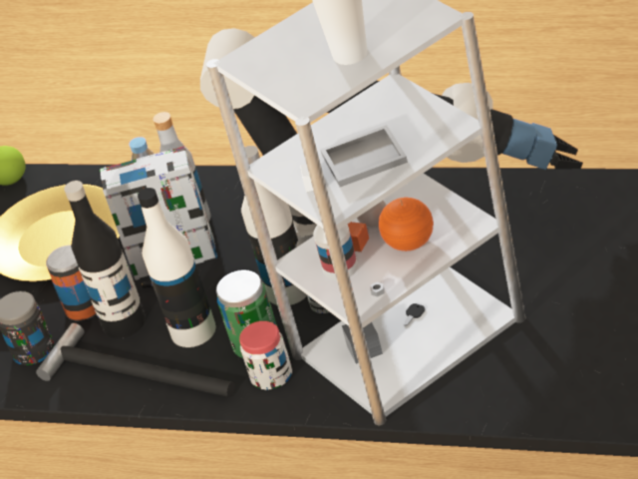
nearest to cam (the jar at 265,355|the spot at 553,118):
jar at 265,355
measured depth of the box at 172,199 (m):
3.0
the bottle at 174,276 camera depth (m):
2.9
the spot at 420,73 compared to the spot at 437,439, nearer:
spot at 437,439
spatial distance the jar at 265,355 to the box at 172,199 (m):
0.4
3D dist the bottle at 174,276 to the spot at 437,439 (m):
0.5
